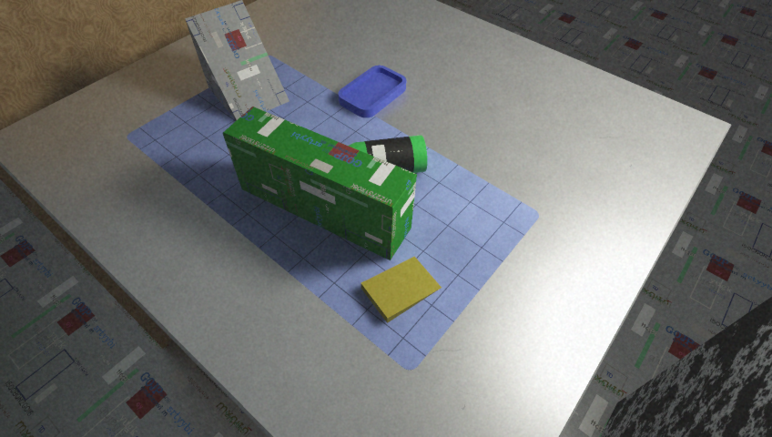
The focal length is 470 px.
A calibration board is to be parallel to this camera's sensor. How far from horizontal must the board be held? roughly 37°
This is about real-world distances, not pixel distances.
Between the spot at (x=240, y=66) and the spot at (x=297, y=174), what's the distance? roughly 23.1 cm
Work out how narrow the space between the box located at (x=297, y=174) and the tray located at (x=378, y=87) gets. roughly 12.6 cm
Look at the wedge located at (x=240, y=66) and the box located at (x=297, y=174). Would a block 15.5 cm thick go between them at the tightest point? no
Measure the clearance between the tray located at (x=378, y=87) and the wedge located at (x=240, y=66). roughly 6.5 cm
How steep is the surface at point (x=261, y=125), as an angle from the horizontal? roughly 0°
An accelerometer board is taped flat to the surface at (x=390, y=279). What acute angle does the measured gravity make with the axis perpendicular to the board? roughly 9°
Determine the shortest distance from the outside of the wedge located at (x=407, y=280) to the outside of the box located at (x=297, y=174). roughly 0.9 cm
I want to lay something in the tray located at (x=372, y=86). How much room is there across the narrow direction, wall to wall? roughly 4.7 cm
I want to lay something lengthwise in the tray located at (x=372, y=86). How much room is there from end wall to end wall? roughly 8.0 cm
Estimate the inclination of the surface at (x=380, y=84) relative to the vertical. roughly 90°
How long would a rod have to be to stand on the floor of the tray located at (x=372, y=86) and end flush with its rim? roughly 0.8 cm
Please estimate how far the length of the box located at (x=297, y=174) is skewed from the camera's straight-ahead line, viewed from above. roughly 63°
